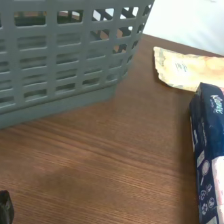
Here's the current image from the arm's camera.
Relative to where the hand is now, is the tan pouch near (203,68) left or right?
Right

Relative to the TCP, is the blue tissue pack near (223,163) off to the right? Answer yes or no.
Yes

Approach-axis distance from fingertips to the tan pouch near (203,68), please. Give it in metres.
Roughly 0.410 m

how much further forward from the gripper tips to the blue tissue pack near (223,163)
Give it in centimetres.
Roughly 12.5 cm

